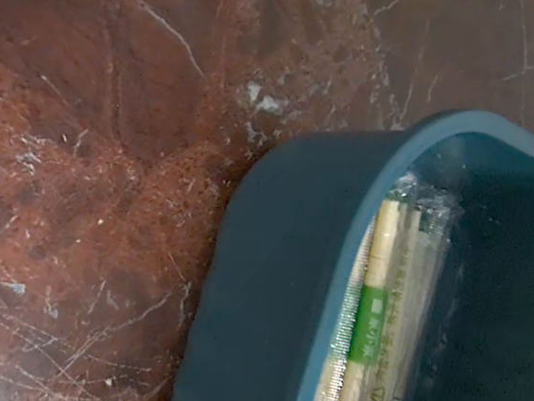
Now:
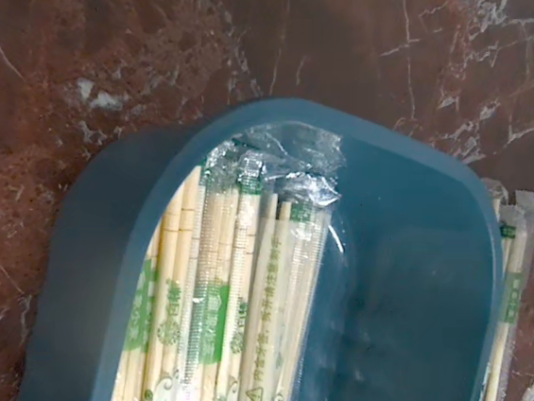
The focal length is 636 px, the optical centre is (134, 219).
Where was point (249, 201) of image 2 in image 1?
[392, 209]
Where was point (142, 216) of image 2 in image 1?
[360, 212]
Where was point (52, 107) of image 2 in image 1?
[225, 107]
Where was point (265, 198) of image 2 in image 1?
[401, 207]
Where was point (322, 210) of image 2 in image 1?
[443, 223]
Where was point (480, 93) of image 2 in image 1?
out of view
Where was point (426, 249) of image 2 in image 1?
out of view
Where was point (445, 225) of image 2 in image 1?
out of view
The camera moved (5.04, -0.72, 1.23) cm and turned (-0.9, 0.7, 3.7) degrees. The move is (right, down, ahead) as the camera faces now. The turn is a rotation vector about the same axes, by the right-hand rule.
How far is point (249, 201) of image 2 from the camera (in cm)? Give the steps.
Match in image 1: (392, 209)
Lens distortion: small
Without the rotation = (392, 209) rotated by (0.9, -0.7, -3.7) degrees = (382, 183)
Disparity in x = 382 − 249 = 133 px
Pixels from centre = 382 − 134 = 248 px
Depth = (focal length × move right − pixels from centre × move ahead) / disparity = (636 × 5.04 − 248 × 1.23) / 133 = (3205.44 − 305.04) / 133 = 2900.4 / 133 = 21.8 cm
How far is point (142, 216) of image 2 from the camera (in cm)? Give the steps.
Match in image 1: (360, 212)
Lens distortion: small
Without the rotation = (360, 212) rotated by (0.9, -0.7, -3.7) degrees = (350, 188)
Disparity in x = 350 − 142 = 208 px
Pixels from centre = 350 − 134 = 216 px
Depth = (focal length × move right − pixels from centre × move ahead) / disparity = (636 × 5.04 − 216 × 1.23) / 208 = (3205.44 − 265.68) / 208 = 2939.76 / 208 = 14.1 cm
